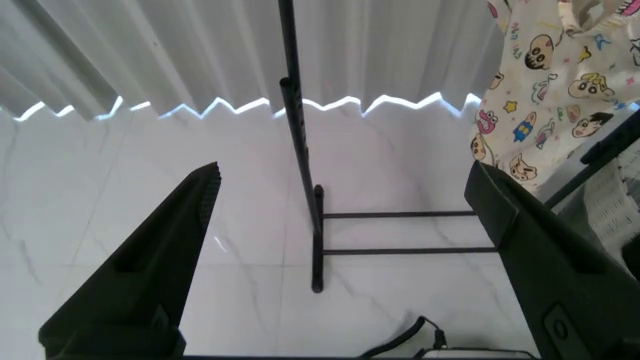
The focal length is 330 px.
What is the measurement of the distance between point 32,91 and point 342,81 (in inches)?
55.13

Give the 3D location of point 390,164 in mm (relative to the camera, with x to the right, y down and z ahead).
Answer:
(303, -70, 1356)

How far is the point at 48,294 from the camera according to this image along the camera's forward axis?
44.96 inches

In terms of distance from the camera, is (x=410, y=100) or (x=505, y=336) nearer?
(x=505, y=336)

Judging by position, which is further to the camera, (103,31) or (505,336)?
(103,31)

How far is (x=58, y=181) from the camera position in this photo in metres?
1.380

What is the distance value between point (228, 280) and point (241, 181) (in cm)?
40.2

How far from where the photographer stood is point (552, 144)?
1.935ft

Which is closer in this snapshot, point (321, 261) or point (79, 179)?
point (321, 261)

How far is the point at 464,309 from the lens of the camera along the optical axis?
106.8 centimetres

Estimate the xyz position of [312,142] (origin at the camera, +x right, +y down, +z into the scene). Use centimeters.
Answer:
(-2.3, -17.0, 142.1)

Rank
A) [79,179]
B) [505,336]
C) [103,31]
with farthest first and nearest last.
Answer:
[79,179]
[103,31]
[505,336]

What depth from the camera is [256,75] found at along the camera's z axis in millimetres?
1384

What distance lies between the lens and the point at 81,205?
4.326ft

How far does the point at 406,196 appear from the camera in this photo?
1.285 metres

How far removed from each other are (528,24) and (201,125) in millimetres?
1311

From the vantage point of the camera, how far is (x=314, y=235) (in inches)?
46.72

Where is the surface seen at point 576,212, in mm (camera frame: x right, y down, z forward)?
(732, 88, 905)

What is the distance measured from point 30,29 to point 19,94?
0.475 meters

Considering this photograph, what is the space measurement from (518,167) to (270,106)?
3.685 feet

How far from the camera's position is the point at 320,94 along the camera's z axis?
1.454m

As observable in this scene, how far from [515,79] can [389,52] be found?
748mm

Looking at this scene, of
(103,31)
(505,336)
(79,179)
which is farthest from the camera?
(79,179)
